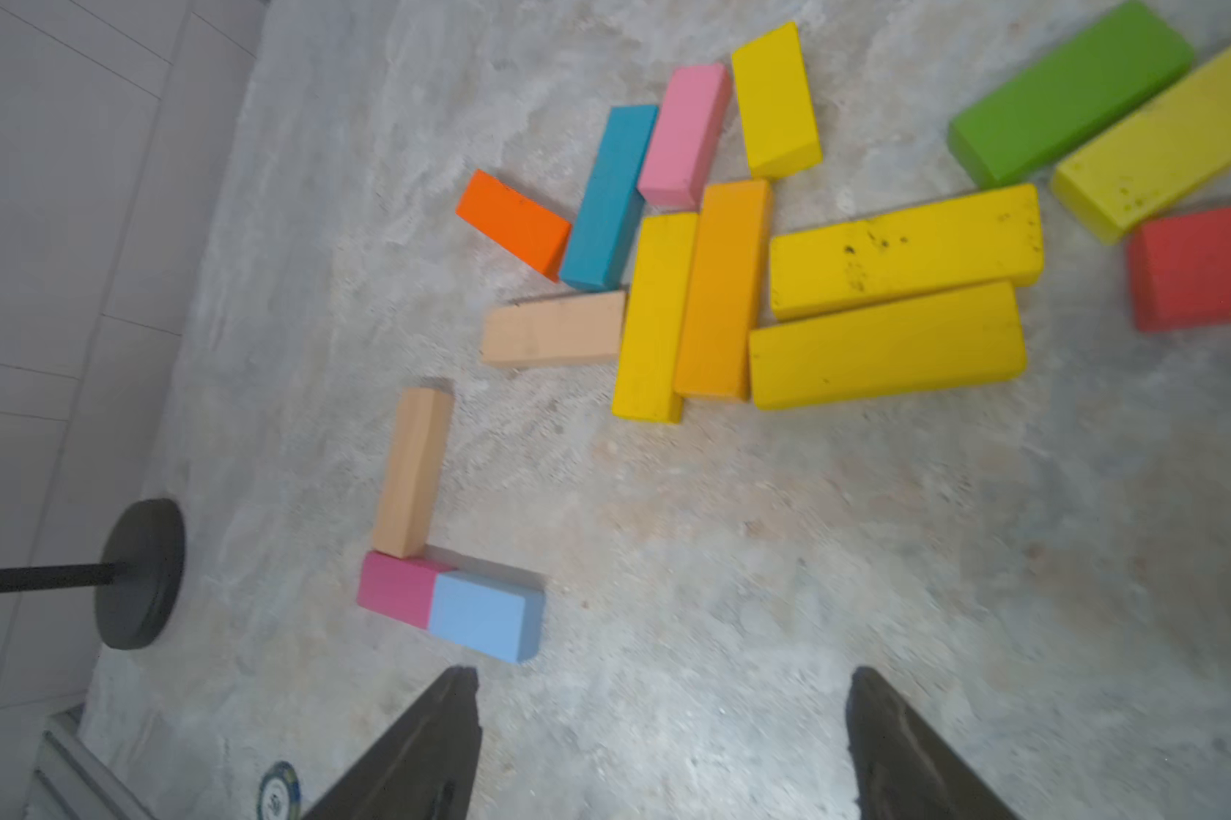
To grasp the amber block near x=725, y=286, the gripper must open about 3.3 centimetres.
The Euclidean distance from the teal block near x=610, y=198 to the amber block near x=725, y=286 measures 8.4 centimetres.
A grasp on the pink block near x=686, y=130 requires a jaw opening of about 3.3 centimetres.
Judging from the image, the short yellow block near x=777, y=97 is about 6.4 centimetres long.
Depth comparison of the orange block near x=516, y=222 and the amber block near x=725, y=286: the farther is the orange block.
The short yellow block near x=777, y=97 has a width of 3.1 centimetres.
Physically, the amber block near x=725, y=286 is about 9.2 centimetres in length.
